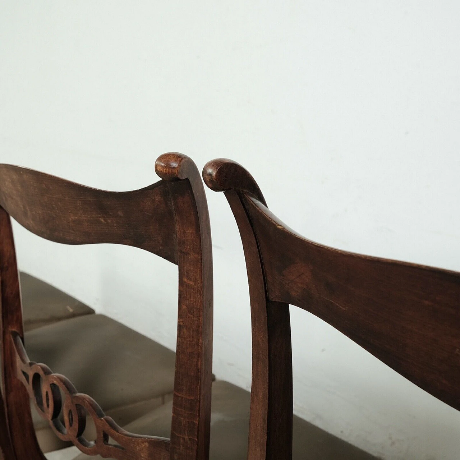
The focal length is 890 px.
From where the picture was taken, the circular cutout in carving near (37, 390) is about 1.22 metres away.
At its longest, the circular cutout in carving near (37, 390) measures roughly 0.05 metres.
